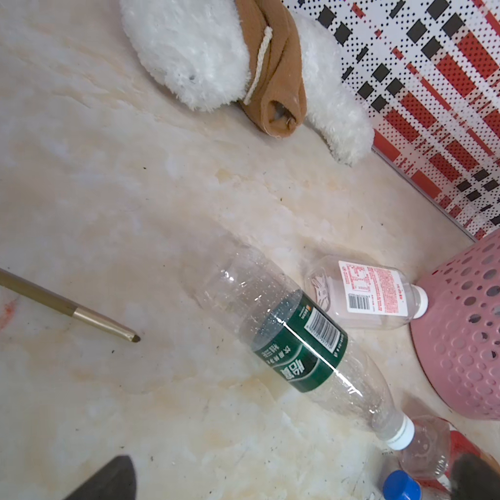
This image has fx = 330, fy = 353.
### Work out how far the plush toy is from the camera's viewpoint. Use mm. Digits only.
285

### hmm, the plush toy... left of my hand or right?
left

